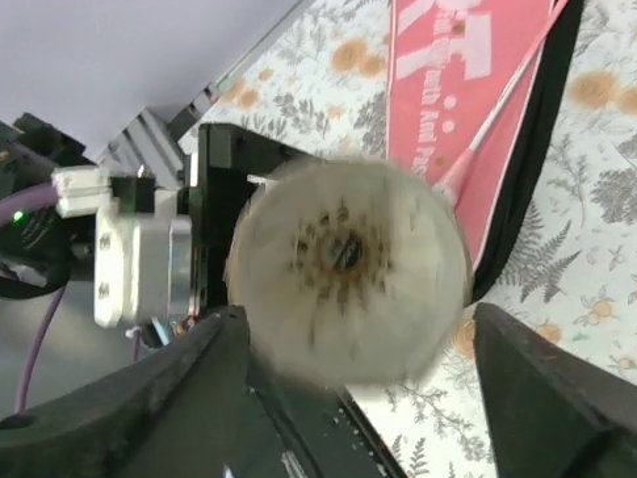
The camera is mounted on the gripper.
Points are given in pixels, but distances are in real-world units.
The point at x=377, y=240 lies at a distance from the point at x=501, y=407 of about 6.2 cm.
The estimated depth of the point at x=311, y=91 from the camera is 66.2 cm.
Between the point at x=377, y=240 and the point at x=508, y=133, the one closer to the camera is the point at x=377, y=240.
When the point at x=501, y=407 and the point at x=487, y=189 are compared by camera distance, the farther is the point at x=487, y=189.
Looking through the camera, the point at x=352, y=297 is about 16.7 cm away.
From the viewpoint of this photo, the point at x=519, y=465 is 10.4 cm away.
